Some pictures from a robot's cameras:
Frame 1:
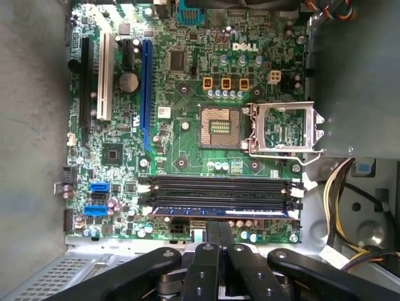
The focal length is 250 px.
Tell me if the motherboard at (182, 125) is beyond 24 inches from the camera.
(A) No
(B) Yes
(A) No
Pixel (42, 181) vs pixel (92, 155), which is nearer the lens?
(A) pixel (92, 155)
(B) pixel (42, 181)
(B) pixel (42, 181)
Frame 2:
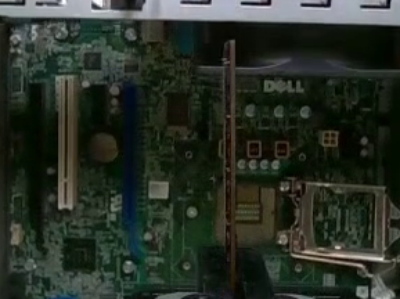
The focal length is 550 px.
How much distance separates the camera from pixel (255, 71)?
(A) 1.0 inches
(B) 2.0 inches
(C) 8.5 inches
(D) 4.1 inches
(C) 8.5 inches
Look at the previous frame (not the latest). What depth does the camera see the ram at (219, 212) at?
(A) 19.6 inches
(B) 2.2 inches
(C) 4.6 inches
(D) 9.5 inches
(D) 9.5 inches
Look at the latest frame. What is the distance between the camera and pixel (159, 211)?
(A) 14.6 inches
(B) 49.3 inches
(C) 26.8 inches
(A) 14.6 inches
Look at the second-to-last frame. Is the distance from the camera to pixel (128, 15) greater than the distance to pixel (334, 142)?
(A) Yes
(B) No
(A) Yes
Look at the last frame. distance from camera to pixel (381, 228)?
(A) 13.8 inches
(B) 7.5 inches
(A) 13.8 inches
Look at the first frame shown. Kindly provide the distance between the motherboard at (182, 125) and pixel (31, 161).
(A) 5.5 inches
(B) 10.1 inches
(A) 5.5 inches
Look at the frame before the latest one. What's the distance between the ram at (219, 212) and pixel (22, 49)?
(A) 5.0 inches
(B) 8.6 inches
(B) 8.6 inches
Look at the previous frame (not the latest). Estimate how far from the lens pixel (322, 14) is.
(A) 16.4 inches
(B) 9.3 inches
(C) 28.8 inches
(B) 9.3 inches
